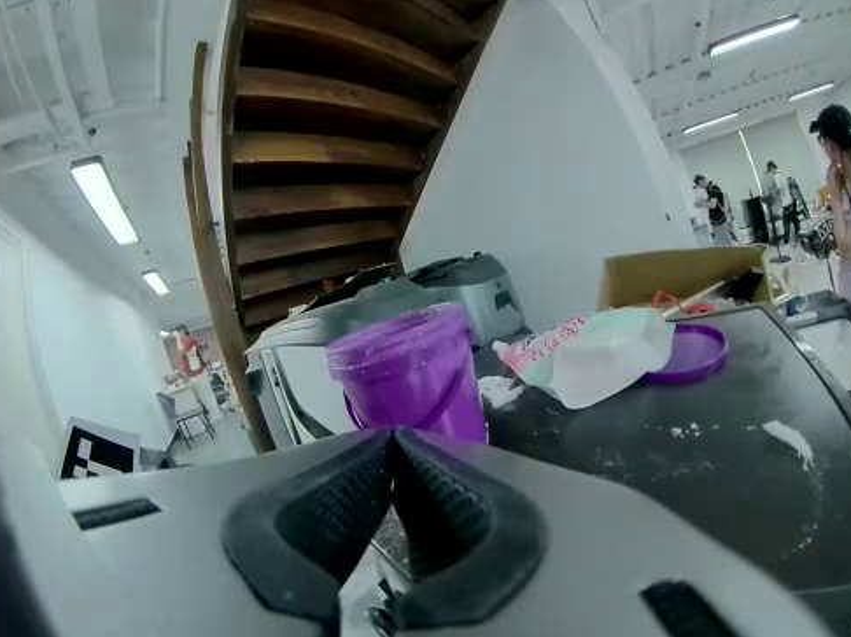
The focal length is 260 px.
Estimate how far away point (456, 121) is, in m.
1.395
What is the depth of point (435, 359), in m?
0.234
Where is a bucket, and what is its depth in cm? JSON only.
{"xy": [405, 371], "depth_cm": 22.8}
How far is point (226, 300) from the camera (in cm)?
141.5
